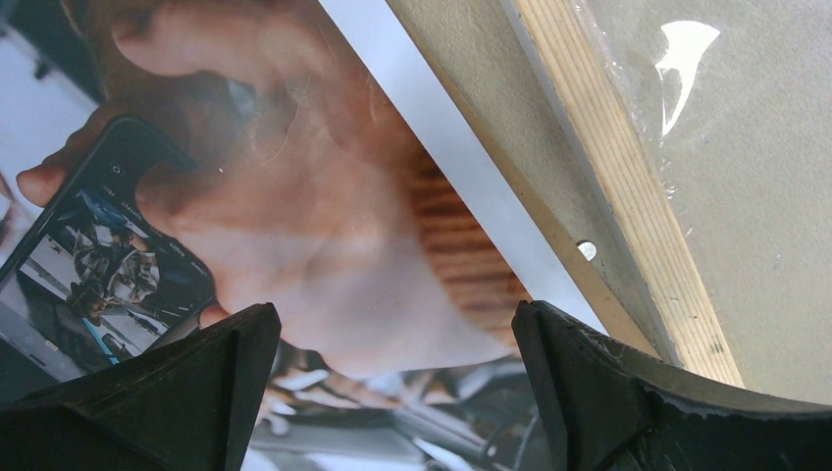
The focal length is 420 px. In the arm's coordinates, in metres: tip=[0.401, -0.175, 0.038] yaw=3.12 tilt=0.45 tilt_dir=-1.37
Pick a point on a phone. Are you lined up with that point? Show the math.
Phone: pixel (108, 288)
Spot straight below the gripper: (406, 289)
Gap right in the picture ~ -0.124 m
Gap up in the picture ~ -0.007 m
Picture right, in the arm's axes = (cos(yaw), sin(yaw)) = (cos(3.12), sin(3.12)) = (-1.000, 0.022)
Picture up, in the arm's axes = (-sin(yaw), cos(yaw)) = (-0.022, -1.000)
Move = gap right * picture right + gap up * picture up = -0.124 * (-1.000, 0.022) + (-0.007) * (-0.022, -1.000) = (0.124, 0.004) m
Target = tip + move = (0.401, -0.175) + (0.124, 0.004) = (0.525, -0.171) m
Length of the move = sqrt(0.124**2 + 0.004**2) = 0.124 m
Lined up (within 0.02 m)? 0.124 >= 0.02, so no
